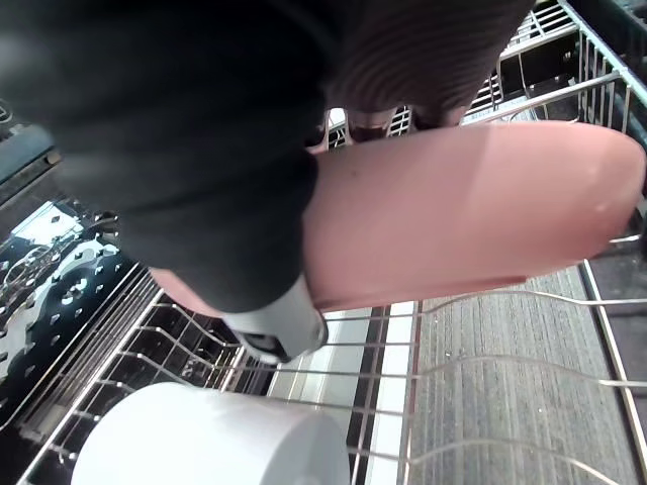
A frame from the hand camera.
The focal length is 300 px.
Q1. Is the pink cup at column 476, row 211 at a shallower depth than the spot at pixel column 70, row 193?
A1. No

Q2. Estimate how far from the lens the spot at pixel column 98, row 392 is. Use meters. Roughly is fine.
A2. 0.20 meters

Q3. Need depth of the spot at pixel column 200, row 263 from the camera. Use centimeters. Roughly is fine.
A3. 6 centimeters

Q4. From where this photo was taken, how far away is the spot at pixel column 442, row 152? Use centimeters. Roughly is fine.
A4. 8 centimeters

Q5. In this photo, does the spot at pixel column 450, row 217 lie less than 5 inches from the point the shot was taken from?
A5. Yes

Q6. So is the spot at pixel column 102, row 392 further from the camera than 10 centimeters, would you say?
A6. Yes

